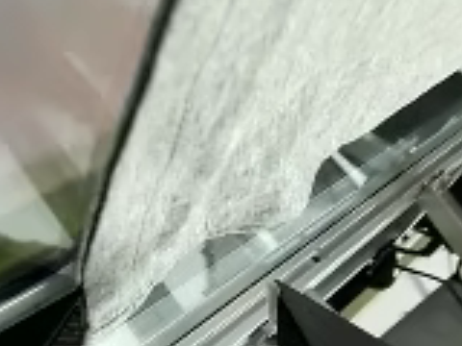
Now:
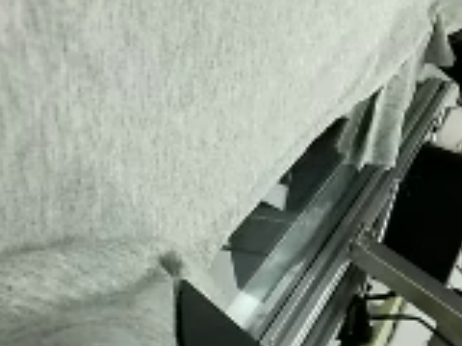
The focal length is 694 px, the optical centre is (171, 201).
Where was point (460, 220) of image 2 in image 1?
out of view
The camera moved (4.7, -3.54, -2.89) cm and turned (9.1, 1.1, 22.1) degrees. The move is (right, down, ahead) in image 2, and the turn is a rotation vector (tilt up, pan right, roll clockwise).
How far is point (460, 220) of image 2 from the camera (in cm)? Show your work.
Match in image 1: out of view, so can't triangulate
Estimated depth ~ 64.7 cm
